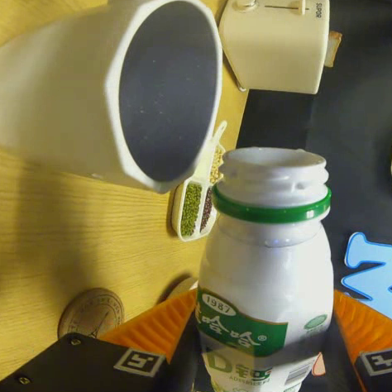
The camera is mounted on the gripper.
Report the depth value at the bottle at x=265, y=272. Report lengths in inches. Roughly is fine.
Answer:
That's 3 inches.
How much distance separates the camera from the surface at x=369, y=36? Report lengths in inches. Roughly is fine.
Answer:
I'd estimate 24 inches.
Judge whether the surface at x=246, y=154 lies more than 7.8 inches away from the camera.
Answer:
No
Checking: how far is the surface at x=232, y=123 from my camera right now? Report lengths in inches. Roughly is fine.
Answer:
I'd estimate 22 inches.
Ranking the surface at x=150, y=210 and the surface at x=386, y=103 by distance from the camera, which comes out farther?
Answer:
The surface at x=386, y=103 sits farther back.
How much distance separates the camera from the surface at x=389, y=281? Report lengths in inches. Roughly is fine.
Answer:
Approximately 23 inches.
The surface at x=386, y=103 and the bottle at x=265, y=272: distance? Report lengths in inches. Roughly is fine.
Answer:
I'd say 32 inches.
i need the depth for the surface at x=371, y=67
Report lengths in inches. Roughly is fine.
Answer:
24 inches, roughly.
